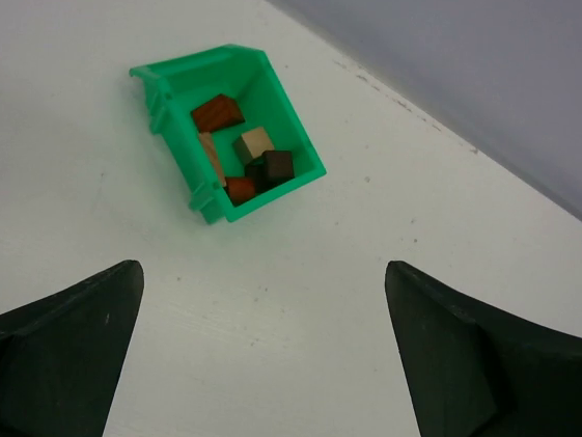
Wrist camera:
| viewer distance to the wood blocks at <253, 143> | 44.5 centimeters |
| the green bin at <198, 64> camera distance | 41.4 centimeters |
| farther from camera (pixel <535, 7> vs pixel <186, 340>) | pixel <535, 7> |
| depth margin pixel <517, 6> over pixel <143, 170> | 10.4 centimeters |
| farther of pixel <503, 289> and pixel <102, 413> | pixel <503, 289> |
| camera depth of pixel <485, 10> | 52.4 centimeters |
